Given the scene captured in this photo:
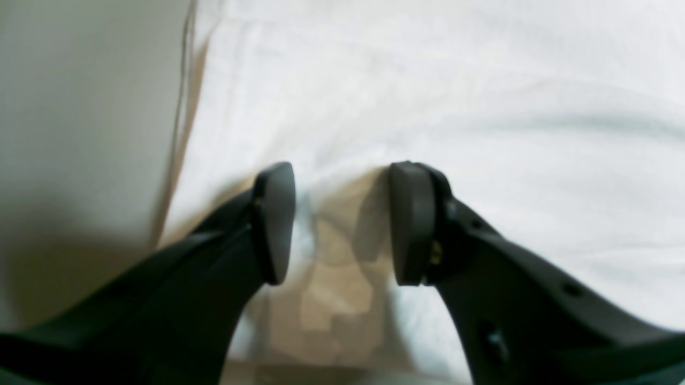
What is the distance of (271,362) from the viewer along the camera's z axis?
0.418 feet

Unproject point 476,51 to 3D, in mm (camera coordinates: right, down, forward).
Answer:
(57, -65, 130)

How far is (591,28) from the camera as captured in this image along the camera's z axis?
0.125 m

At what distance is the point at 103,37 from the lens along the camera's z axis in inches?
5.50

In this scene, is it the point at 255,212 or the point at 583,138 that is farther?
the point at 583,138

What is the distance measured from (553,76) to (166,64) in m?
0.176

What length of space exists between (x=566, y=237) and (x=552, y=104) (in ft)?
0.188

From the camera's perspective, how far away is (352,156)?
0.417 feet

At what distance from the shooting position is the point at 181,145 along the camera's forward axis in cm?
13.1

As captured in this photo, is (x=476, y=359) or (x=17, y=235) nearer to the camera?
(x=476, y=359)

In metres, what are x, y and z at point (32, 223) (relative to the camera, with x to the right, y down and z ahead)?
(-0.151, 0.014, 0.137)

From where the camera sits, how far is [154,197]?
0.439ft

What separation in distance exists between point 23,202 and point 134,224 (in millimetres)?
59

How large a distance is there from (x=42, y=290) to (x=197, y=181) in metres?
0.093

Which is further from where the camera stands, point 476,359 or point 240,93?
point 240,93

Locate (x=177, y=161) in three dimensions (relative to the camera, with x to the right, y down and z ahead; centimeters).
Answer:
(-7.7, -1.5, 13.1)

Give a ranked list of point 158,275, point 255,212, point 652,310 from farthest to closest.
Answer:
point 652,310
point 255,212
point 158,275

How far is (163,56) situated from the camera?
0.137 metres

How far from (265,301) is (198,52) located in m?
0.118

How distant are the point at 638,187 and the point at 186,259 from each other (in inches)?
6.61

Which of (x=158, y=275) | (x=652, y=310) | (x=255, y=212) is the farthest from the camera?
(x=652, y=310)

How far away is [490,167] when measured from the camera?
127 millimetres

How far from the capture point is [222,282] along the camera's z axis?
0.249ft
